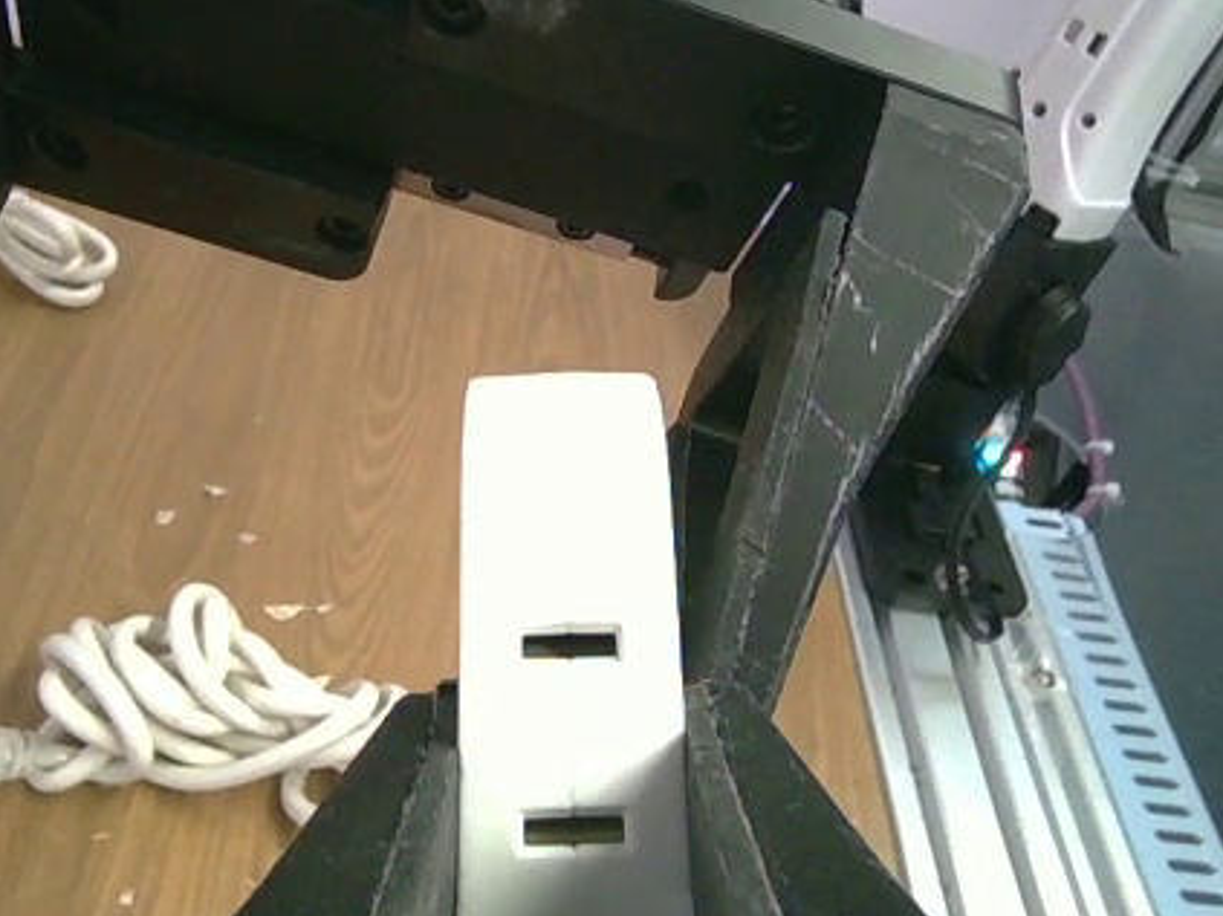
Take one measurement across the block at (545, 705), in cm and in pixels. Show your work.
Physical size ≈ 1.6 cm
Edges: (458, 705), (683, 705)
Apparent size = 683 − 458 = 225 px
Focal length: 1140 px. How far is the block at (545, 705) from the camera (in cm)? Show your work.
Depth = focal length × physical size ÷ apparent size = 1140 × 1.6 ÷ 225 = 8.1 cm
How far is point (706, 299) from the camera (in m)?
0.611
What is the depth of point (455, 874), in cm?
7.6
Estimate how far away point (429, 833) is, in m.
0.070
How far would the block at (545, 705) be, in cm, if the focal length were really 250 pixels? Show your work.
Depth = focal length × physical size ÷ apparent size = 250 × 1.6 ÷ 225 = 1.8 cm
